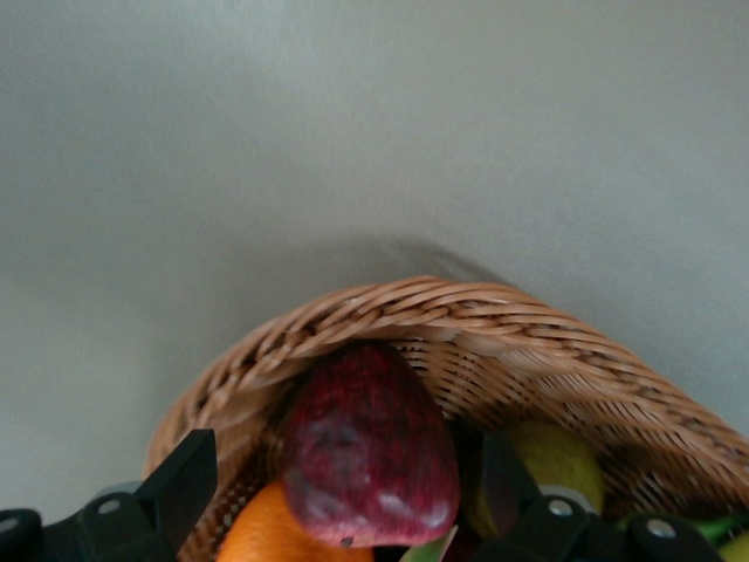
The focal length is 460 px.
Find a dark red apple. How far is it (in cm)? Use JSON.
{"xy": [369, 451], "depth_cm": 16.4}
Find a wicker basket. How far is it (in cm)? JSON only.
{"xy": [444, 308], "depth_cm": 16.6}
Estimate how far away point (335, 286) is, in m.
0.23
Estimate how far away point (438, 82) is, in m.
0.21
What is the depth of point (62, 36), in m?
0.21
